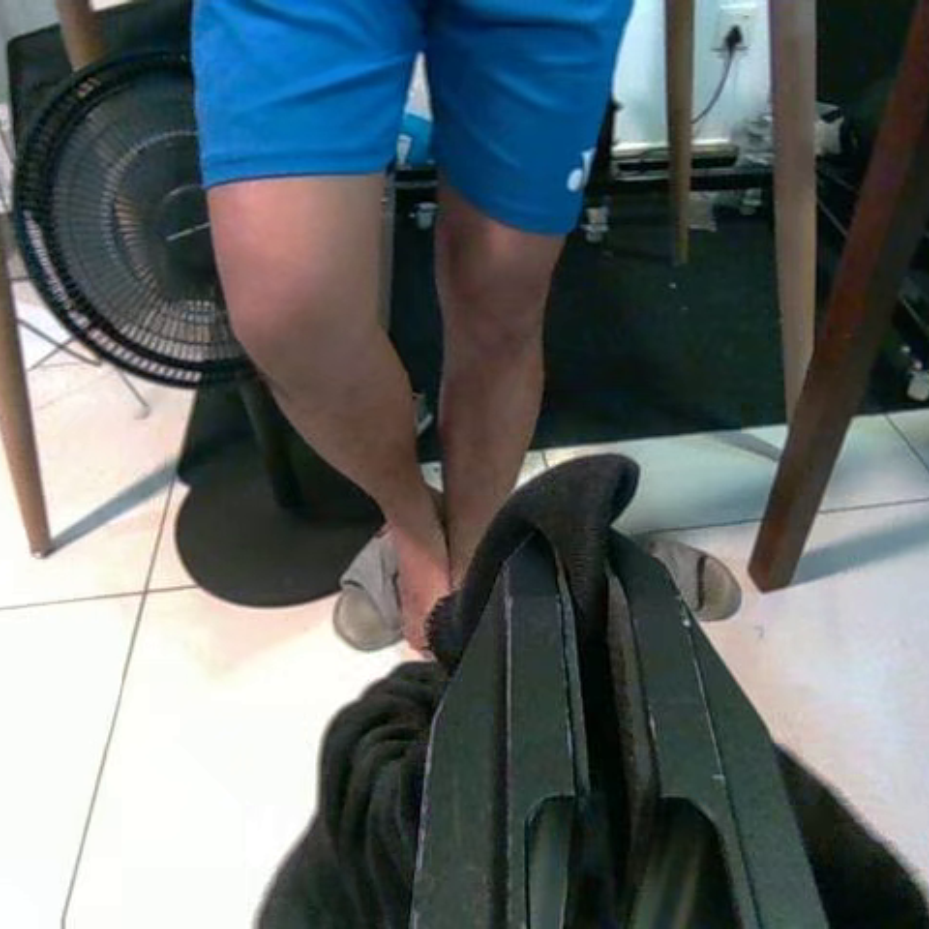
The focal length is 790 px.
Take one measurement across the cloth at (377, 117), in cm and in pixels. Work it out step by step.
Physical span ≈ 29.0 cm
Endpoints: (198, 117), (602, 117)
Span in pixels = 602 - 198 = 404 px
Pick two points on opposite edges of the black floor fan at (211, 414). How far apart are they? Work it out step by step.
Physical span ≈ 59.2 cm
Endpoints: (71, 79), (289, 602)
Span in pixels = sqrt((289 - 71)^2 + (602 - 79)^2) = 567 px
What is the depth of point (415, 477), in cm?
76.0
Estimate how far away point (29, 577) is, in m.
1.00
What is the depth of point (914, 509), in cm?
106.1
